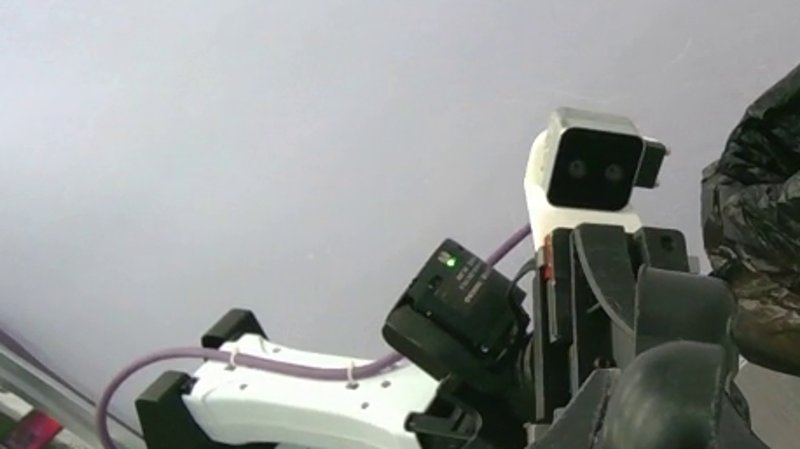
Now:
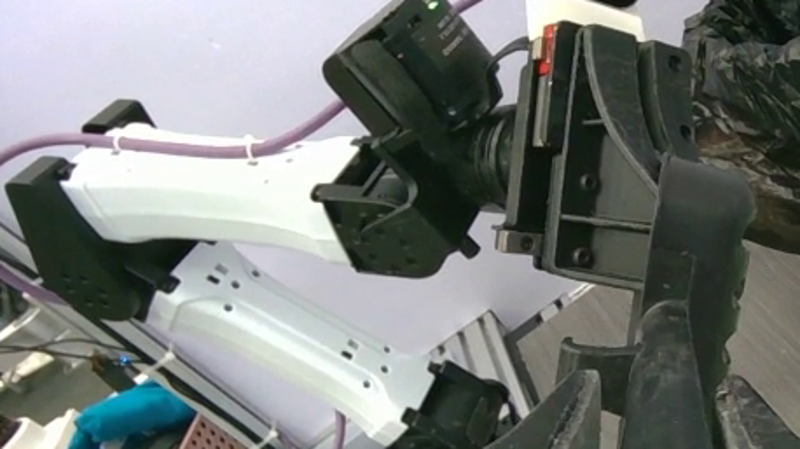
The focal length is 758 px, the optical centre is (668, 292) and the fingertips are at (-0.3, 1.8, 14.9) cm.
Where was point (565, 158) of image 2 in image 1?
[576, 346]
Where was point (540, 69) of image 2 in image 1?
[545, 274]
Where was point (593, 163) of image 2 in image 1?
[605, 349]
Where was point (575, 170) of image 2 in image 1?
[588, 355]
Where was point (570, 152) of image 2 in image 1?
[580, 340]
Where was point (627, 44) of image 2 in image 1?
[616, 234]
